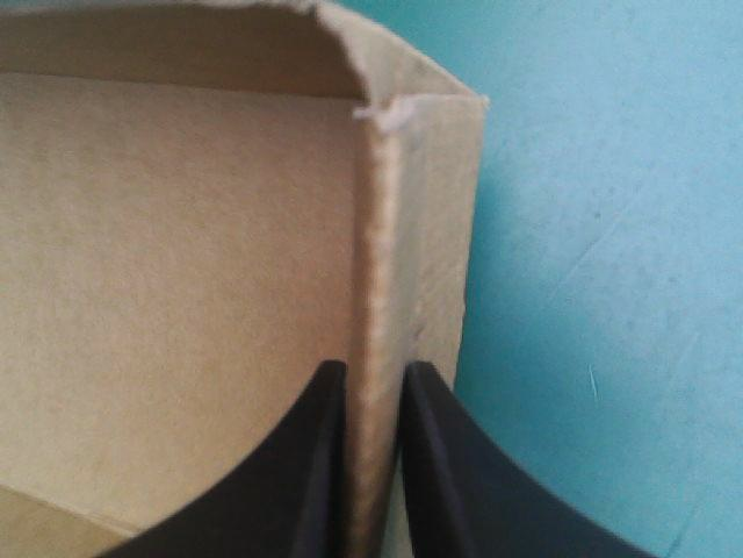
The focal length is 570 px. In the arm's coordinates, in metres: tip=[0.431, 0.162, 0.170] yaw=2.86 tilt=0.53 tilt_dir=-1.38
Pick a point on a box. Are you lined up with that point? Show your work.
Box: pixel (238, 180)
Where the gripper would land: (435, 366)
Error right in the picture ≈ -0.063 m
Error up in the picture ≈ 0.063 m
Picture right, in the arm's axes = (cos(yaw), sin(yaw)) = (cos(2.86), sin(2.86)) = (-0.961, 0.278)
Picture up, in the arm's axes = (-sin(yaw), cos(yaw)) = (-0.278, -0.961)
Move = error right · picture right + error up · picture up = -0.063 · (-0.961, 0.278) + 0.063 · (-0.278, -0.961) = (0.043, -0.078) m
Target = tip + move = (0.431, 0.162) + (0.043, -0.078) = (0.474, 0.084) m
Distance to move = √(0.043² + (-0.078)²) = 0.089 m
Lined up (within 0.02 m)? 0.089 ≥ 0.02, so no
